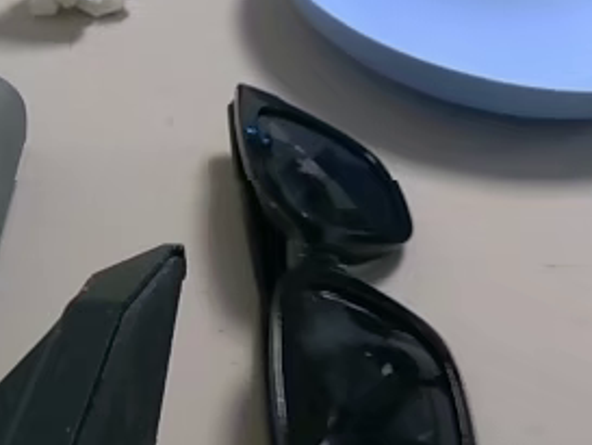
### The surface at (x=558, y=411) is how far from the camera?
A) 37 cm B) 21 cm C) 7 cm D) 12 cm
B) 21 cm

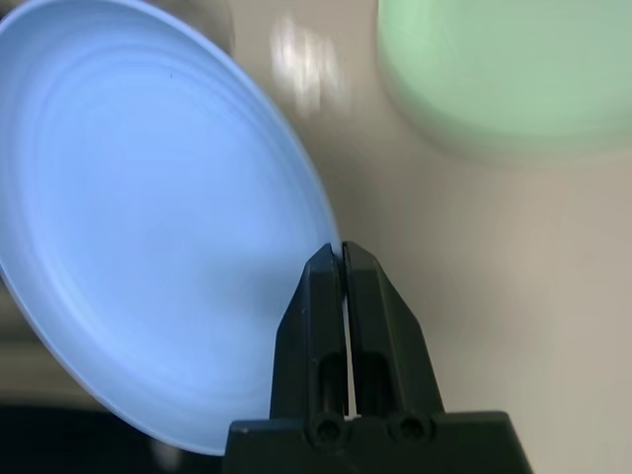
### The surface at (x=158, y=270) is how far from the camera?
A) 6 cm B) 31 cm C) 10 cm D) 18 cm
D) 18 cm

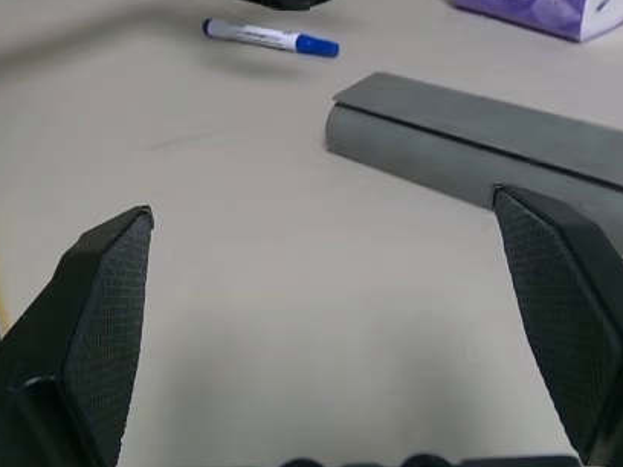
### The surface at (x=40, y=168) is how far from the camera?
A) 10 cm B) 34 cm C) 18 cm
B) 34 cm

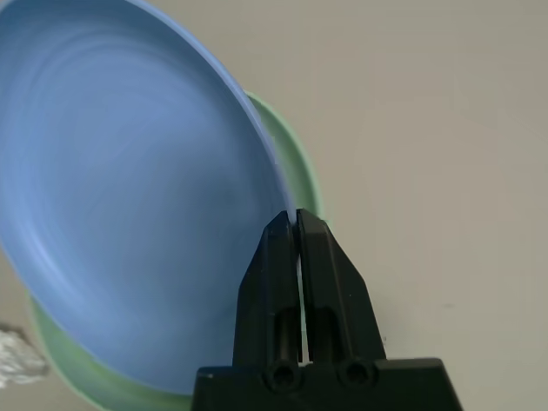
### The surface at (x=248, y=343) is how far from the camera?
A) 2 cm B) 17 cm C) 4 cm D) 8 cm
D) 8 cm

